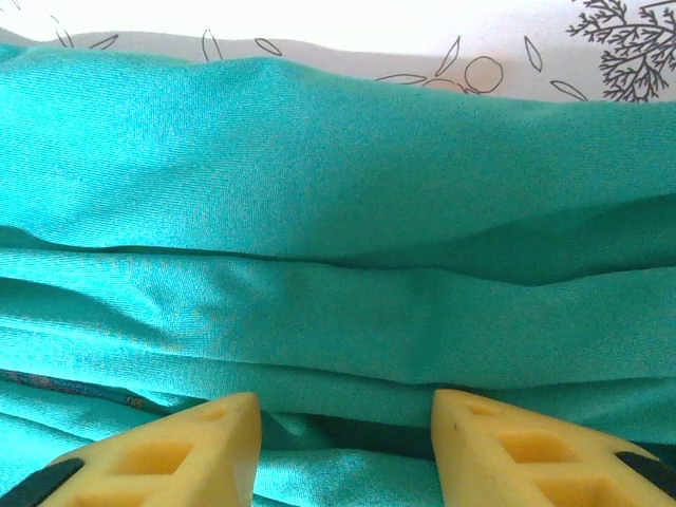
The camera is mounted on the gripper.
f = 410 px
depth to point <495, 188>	8.1 cm
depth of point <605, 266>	8.6 cm
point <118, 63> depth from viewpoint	8.9 cm
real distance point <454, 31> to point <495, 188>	3.9 cm
